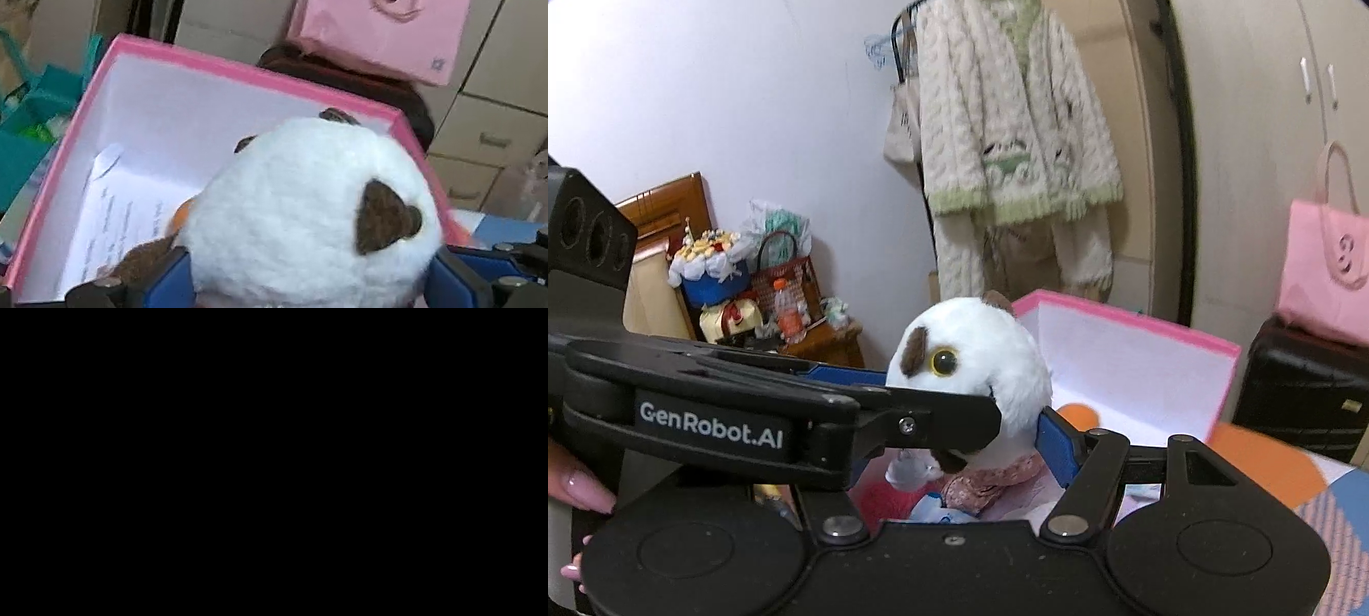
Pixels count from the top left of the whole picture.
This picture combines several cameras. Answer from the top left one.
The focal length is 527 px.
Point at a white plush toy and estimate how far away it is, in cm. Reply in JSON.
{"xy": [314, 219], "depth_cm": 13.8}
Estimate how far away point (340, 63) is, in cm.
100.3
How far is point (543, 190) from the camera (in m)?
1.342
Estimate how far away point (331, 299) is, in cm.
13.0
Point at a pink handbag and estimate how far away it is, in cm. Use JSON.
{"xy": [383, 4], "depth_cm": 96.0}
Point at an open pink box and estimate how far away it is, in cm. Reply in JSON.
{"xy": [131, 121], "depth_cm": 35.1}
